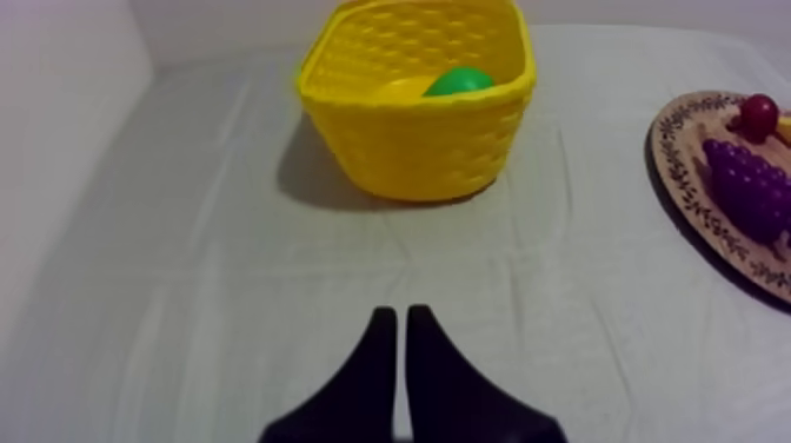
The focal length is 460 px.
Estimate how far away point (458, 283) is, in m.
0.329
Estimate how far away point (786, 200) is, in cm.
27.9
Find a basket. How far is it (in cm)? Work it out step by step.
Location: (412, 141)
Edge pixels: (301, 101), (529, 101)
Apparent span = 529 − 301 = 228 px
Physical span ≈ 17.3 cm
Depth = focal length × physical span ÷ apparent span = 460 × 17.3 ÷ 228 = 34.9 cm
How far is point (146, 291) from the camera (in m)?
0.357
